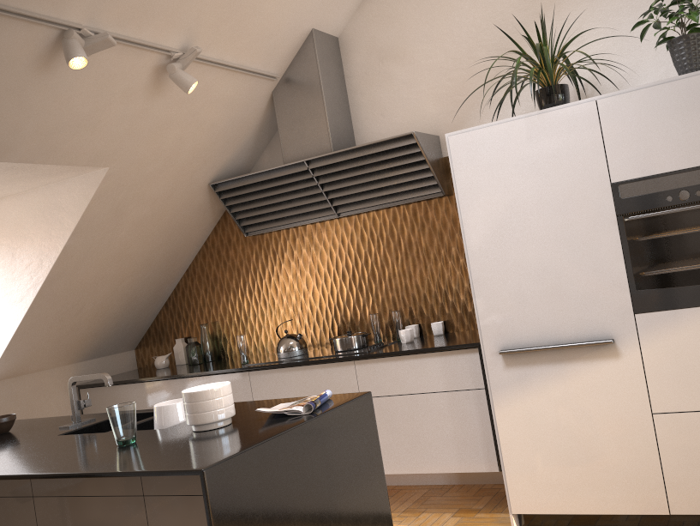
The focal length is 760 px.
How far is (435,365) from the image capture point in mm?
4083

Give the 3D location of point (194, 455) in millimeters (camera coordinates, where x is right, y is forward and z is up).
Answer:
(-479, 2394, -593)

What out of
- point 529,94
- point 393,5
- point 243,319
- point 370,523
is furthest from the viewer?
point 243,319

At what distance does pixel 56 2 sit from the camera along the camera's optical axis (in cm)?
327

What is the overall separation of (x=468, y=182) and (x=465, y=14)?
133 cm

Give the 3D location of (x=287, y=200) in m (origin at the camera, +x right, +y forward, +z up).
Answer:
(-0.43, 5.20, 0.43)

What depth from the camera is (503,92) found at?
440cm

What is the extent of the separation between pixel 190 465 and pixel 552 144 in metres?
2.20

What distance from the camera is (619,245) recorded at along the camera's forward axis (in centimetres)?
338

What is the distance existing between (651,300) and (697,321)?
207 millimetres

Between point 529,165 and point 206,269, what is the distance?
9.30 ft

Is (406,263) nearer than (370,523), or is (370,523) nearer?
(370,523)

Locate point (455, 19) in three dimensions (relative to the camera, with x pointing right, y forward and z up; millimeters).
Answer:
(636, 4514, 1469)

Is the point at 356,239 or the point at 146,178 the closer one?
the point at 146,178

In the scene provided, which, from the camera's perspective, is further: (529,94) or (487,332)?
(529,94)

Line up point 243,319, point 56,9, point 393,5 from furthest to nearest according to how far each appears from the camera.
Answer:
point 243,319
point 393,5
point 56,9

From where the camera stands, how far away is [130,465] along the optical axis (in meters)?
2.41

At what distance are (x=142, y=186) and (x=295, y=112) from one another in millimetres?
1035

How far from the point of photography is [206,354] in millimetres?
5530

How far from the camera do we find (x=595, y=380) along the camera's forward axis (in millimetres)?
3481

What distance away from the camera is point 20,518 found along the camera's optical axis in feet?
10.3

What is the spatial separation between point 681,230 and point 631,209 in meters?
0.23

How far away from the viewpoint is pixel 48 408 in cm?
530
